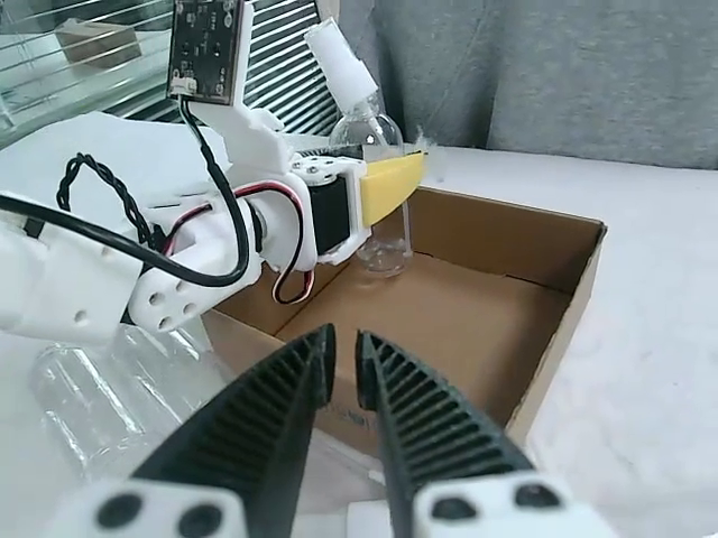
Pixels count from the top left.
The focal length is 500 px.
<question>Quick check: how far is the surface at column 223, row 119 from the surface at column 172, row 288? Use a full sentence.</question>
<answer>The Euclidean distance from the surface at column 223, row 119 to the surface at column 172, row 288 measures 0.068 metres.</answer>
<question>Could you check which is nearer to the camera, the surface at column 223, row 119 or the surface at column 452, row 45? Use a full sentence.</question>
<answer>Between the surface at column 223, row 119 and the surface at column 452, row 45, the one more in the foreground is the surface at column 223, row 119.</answer>
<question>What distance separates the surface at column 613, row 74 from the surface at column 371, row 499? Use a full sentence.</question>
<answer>The real-world distance between the surface at column 613, row 74 and the surface at column 371, row 499 is approximately 0.353 metres.</answer>
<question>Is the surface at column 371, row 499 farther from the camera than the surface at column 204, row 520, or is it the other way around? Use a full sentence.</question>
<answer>Out of the surface at column 371, row 499 and the surface at column 204, row 520, the one further from the camera is the surface at column 371, row 499.</answer>
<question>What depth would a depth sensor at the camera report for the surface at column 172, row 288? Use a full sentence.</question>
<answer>As far as I can tell, the surface at column 172, row 288 is 0.175 metres from the camera.</answer>
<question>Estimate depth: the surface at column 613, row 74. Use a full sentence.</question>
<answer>Looking through the camera, the surface at column 613, row 74 is about 0.389 metres away.</answer>
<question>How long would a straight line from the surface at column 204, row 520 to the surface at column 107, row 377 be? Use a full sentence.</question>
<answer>From the surface at column 204, row 520 to the surface at column 107, row 377 it is 0.261 metres.</answer>
